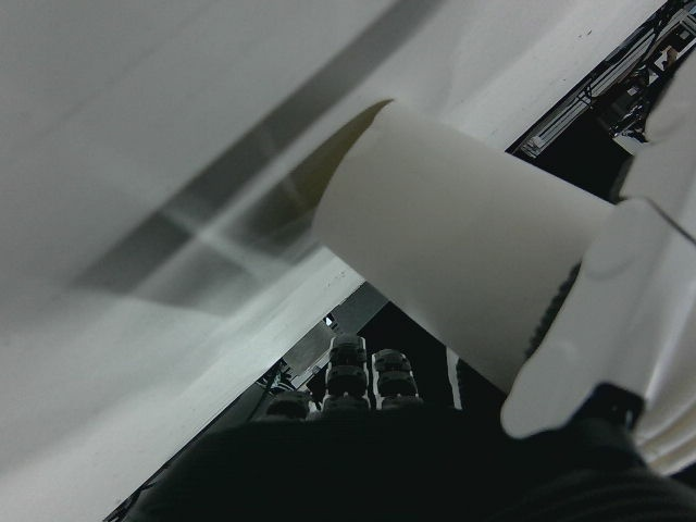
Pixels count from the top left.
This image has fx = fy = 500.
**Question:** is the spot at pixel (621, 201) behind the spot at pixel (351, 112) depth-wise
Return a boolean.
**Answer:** false

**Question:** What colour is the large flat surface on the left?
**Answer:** White or pale grey

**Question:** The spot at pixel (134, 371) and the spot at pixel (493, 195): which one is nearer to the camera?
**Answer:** spot at pixel (493, 195)

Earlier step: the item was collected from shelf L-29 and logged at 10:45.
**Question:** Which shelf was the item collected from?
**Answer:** The item was collected from shelf L-29.

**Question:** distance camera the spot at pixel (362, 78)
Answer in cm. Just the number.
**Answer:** 13.1

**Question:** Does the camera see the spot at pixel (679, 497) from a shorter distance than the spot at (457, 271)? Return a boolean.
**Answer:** true

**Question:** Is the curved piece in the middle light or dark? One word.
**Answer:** Light

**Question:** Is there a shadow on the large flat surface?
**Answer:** Yes, there is.

